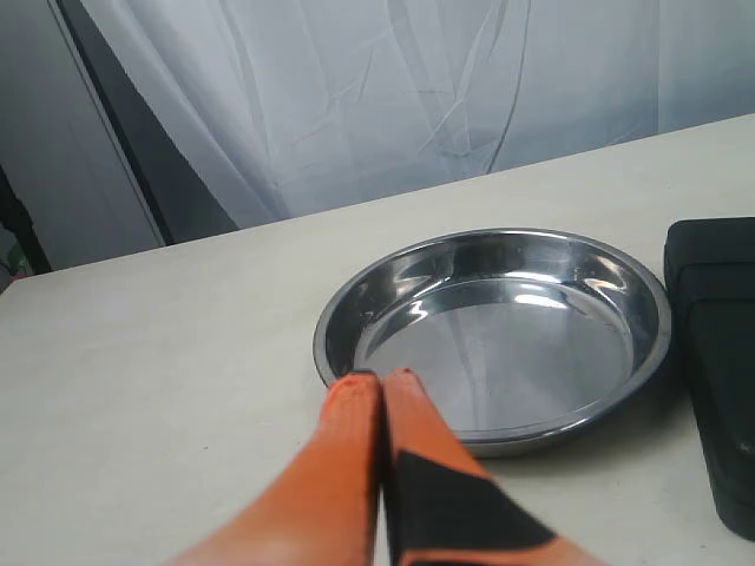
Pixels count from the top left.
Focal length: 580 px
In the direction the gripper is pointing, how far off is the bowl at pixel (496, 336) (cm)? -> Around 27 cm
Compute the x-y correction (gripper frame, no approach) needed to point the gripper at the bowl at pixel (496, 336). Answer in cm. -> 8 cm right; 13 cm down
